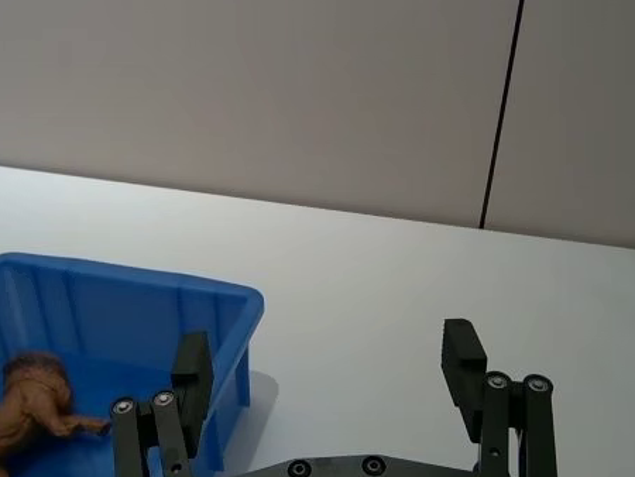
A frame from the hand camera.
the surface at (233, 205) camera distance	21 inches
the surface at (566, 328) distance from viewpoint	16 inches
nearer to lens (the surface at (98, 339) / the surface at (177, 75))	The surface at (98, 339)
the surface at (6, 117) z distance from camera	23 inches
measured depth of the surface at (45, 38)	21 inches
depth of the surface at (246, 441)	13 inches
the surface at (233, 205) → the surface at (6, 117) length	11 inches
